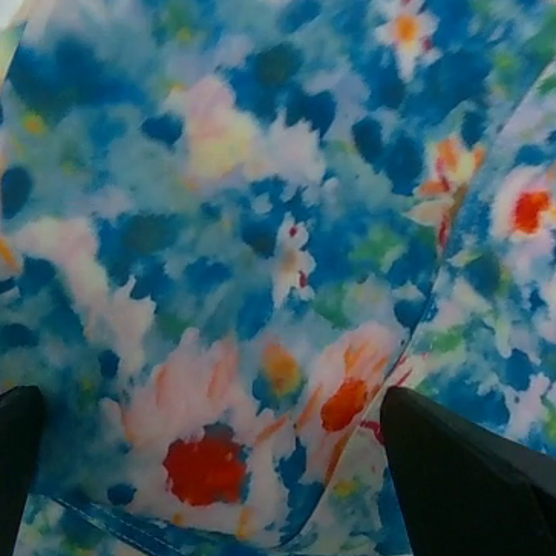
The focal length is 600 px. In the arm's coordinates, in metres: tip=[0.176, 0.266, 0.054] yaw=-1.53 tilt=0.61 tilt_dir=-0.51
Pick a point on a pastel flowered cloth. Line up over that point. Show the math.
Pastel flowered cloth: pixel (251, 189)
Where the gripper would land: (208, 400)
Gap right in the picture ≈ 0.013 m
Gap up in the picture ≈ 0.051 m
Picture right, in the arm's axes = (cos(yaw), sin(yaw)) = (cos(-1.53), sin(-1.53)) = (0.041, -0.999)
Picture up, in the arm's axes = (-sin(yaw), cos(yaw)) = (0.999, 0.041)
Move = gap right × picture right + gap up × picture up = 0.013 × (0.041, -0.999) + 0.051 × (0.999, 0.041) = (0.051, -0.011) m
Goal = tip + move = (0.176, 0.266) + (0.051, -0.011) = (0.227, 0.255) m
Distance to move = √(0.051² + (-0.011)²) = 0.052 m
Lined up to begin with (within 0.02 m)? 0.052 ≥ 0.02, so no
